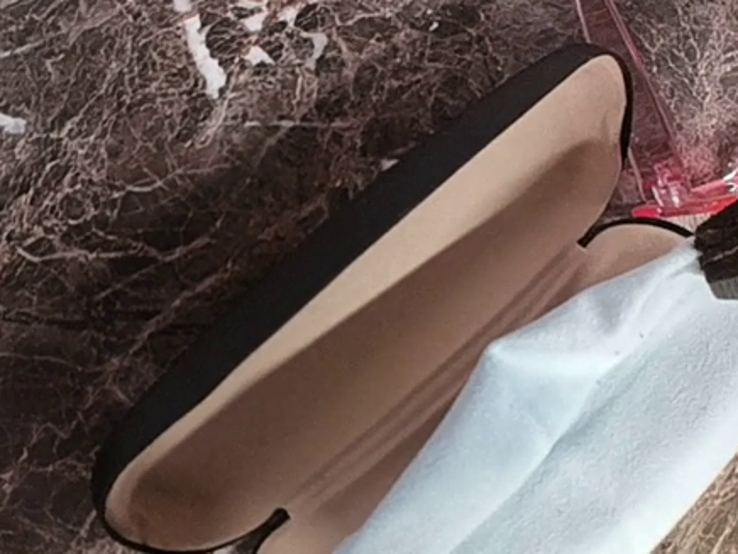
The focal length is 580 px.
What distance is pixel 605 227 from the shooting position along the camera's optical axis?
0.161 m

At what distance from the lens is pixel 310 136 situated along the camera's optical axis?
0.153 meters

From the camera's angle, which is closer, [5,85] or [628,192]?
[5,85]

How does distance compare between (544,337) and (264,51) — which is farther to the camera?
(264,51)

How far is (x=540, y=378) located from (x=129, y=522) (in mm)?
87

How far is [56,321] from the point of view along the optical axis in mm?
136

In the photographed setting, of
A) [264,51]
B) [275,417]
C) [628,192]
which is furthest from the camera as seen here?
[628,192]

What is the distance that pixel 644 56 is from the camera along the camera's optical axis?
0.180 meters

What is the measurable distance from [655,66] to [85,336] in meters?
0.202

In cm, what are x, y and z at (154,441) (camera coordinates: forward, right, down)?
(9.4, -3.7, 2.8)

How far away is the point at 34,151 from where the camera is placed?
136 millimetres

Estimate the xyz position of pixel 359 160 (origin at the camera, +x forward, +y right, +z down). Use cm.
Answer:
(15.6, -0.2, -3.2)

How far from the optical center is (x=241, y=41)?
15.0cm

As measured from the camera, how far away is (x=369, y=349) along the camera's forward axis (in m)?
0.134

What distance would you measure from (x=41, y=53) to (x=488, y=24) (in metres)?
0.132

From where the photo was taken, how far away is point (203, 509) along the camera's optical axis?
127 millimetres

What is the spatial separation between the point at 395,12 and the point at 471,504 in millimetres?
134

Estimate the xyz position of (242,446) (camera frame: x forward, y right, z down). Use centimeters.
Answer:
(12.8, -2.9, 3.9)

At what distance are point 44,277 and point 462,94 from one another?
127 mm

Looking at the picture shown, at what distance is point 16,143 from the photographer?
0.442 feet

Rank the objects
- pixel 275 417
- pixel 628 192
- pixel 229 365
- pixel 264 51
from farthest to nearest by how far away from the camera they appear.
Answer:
pixel 628 192
pixel 264 51
pixel 275 417
pixel 229 365

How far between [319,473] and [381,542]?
0.181ft
